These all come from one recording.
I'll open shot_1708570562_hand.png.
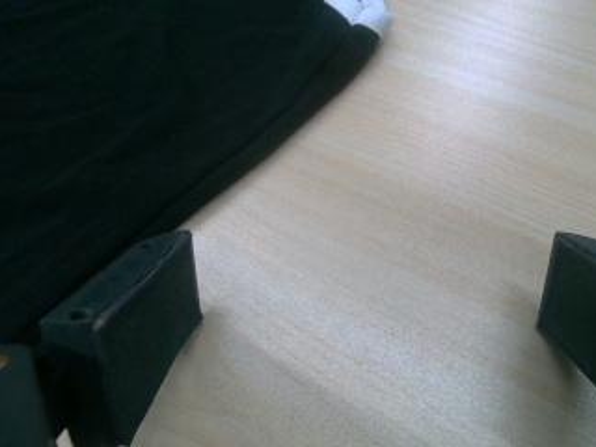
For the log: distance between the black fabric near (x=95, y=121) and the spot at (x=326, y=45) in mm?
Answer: 89 millimeters
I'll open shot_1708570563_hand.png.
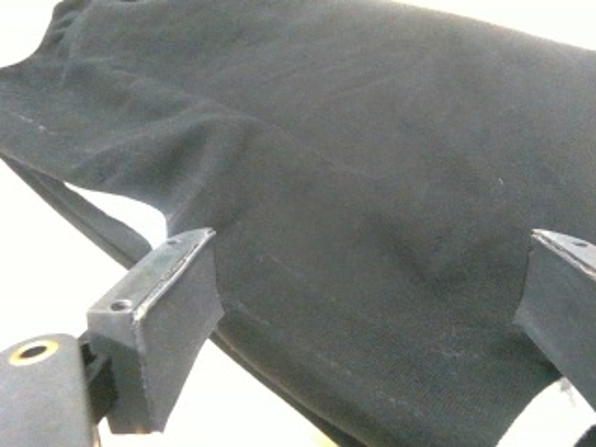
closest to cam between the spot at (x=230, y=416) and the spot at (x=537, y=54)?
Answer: The spot at (x=230, y=416)
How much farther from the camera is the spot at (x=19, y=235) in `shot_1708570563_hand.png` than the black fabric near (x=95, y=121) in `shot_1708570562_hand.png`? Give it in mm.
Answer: 25 millimeters
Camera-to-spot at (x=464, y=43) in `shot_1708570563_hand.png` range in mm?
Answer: 198 millimeters
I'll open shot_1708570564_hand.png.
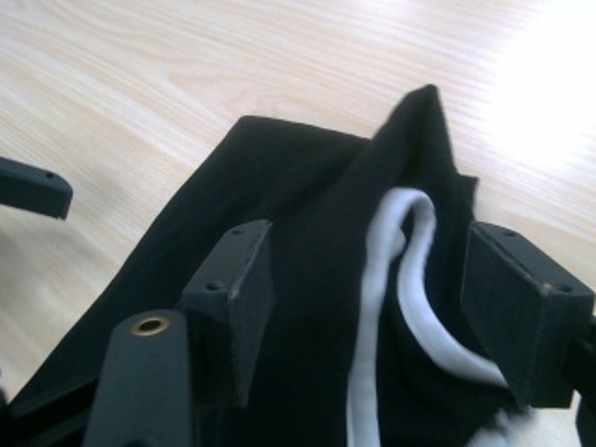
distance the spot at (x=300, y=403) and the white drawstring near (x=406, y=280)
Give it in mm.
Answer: 68 millimeters
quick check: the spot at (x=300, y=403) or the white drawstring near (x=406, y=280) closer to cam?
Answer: The spot at (x=300, y=403)
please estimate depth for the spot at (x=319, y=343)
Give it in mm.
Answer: 166 millimeters
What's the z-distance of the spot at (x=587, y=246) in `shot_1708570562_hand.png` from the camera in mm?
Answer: 72 millimeters
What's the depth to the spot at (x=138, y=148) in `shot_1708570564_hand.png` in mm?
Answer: 259 millimeters
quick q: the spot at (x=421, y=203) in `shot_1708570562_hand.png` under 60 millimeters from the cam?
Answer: Nope
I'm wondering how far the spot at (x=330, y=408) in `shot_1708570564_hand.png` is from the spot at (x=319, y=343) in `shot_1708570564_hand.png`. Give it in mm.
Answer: 26 millimeters
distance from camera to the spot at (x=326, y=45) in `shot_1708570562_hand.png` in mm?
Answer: 159 millimeters
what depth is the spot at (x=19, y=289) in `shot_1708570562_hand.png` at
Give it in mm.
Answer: 109 millimeters
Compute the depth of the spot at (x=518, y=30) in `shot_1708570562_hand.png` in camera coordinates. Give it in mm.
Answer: 167 millimeters
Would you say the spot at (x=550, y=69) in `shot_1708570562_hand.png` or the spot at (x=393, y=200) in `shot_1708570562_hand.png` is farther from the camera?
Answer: The spot at (x=550, y=69) in `shot_1708570562_hand.png`
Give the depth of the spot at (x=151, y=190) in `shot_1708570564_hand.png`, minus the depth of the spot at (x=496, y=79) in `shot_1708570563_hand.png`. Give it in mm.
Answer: 54 millimeters
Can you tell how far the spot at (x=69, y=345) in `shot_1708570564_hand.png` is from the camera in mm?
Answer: 188 millimeters
